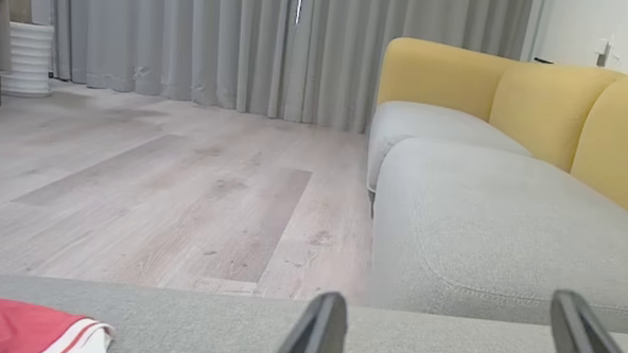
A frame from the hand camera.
Input: Am I right that the spot at pixel 547,184 is closer to the camera than the spot at pixel 236,107, or not?
Output: Yes.
Input: If I drew a straight line from the spot at pixel 433,21 to the spot at pixel 236,107, how long would it be (m)? Leave out the unit.
Output: 1.42
Input: So how far away from us is the spot at pixel 603,170 in this picture (m)? Leave out the unit.
Output: 1.36
Input: Would you say the spot at pixel 398,96 or the spot at pixel 433,21 is farther from the camera?
Output: spot at pixel 433,21
Input: Between the spot at pixel 603,170 and the spot at pixel 547,184, what's the distance (m)? Leave out the unit.
Output: 0.39
Input: Depth comparison between the spot at pixel 288,19 and the spot at pixel 28,25: which is farther?
Output: spot at pixel 288,19
Input: How far from the spot at pixel 288,19 is the spot at pixel 28,25 (m)? Leave out the unit.
Output: 1.39
